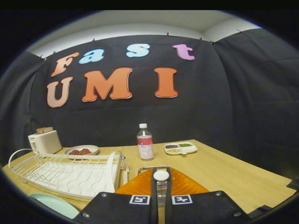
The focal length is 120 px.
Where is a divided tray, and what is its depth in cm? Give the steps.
Location: (180, 148)
Endpoints: (163, 148), (197, 147)
Size in pixels = √((197 − 163)² + (148 − 147)²) = 34 px
Physical size ≈ 16.5 cm
Distance = focal length × physical size ÷ size in pixels = 120 × 16.5 ÷ 34 = 58.2 cm
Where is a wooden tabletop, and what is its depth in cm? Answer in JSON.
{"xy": [232, 174], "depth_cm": 31.5}
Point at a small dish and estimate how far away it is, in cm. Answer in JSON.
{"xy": [81, 150], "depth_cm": 56.3}
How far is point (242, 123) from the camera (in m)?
0.766
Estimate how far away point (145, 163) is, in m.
0.453
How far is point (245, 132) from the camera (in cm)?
74.4
